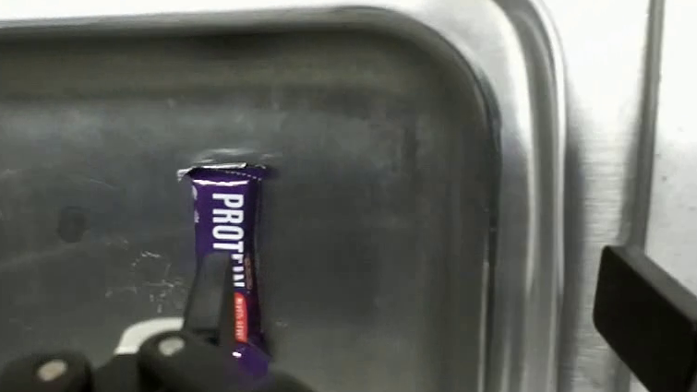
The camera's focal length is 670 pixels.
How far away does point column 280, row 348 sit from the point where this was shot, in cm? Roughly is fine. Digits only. 42
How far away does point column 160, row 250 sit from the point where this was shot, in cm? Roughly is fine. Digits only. 40
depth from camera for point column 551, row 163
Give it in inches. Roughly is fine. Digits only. 10
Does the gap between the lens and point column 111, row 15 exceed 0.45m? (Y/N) N
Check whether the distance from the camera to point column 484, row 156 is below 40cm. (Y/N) Y
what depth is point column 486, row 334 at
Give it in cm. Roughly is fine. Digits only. 27
